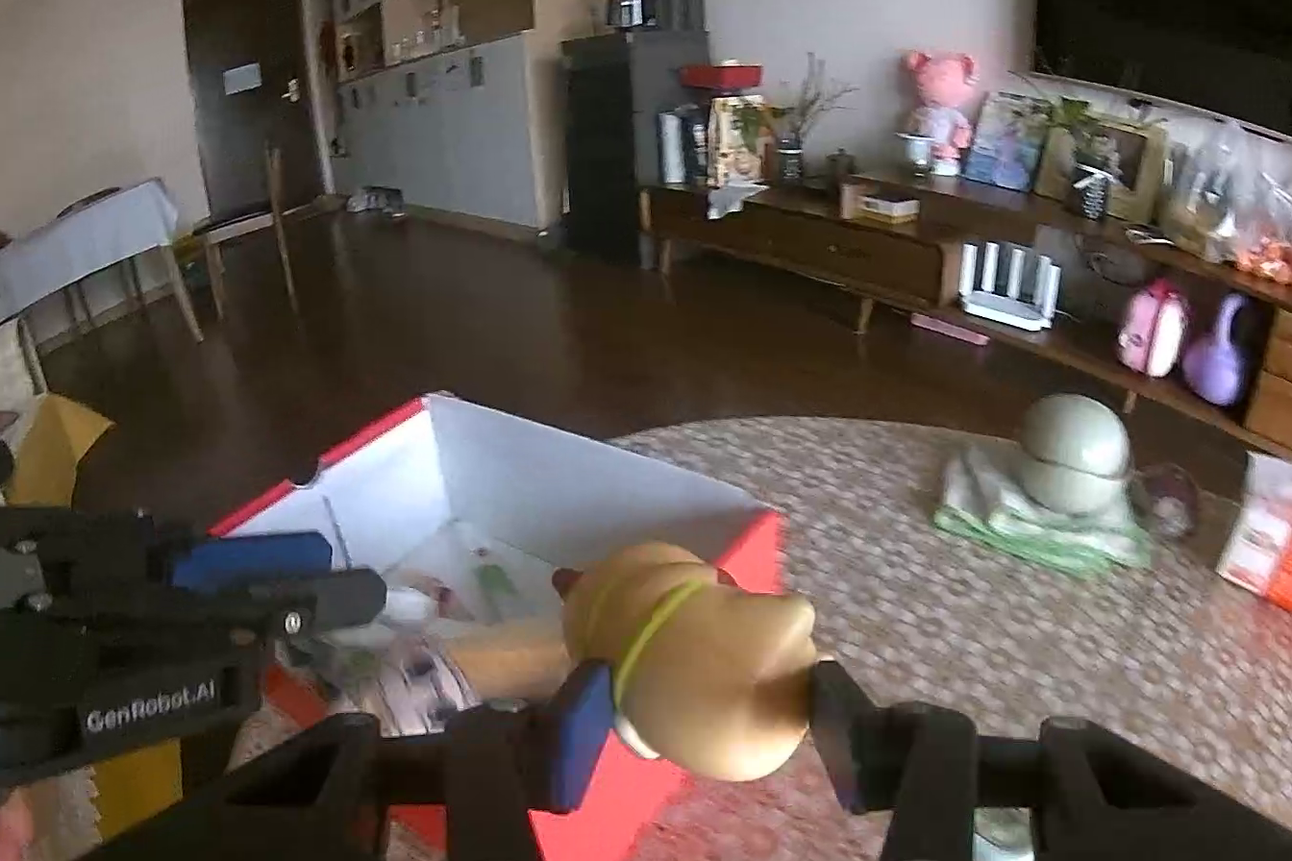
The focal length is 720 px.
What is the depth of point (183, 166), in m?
2.765
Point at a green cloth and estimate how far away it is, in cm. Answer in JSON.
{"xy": [981, 504], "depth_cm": 50.5}
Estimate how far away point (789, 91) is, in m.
2.070
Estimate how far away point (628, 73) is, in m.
2.047
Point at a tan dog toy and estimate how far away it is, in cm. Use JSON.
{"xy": [709, 660], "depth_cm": 13.2}
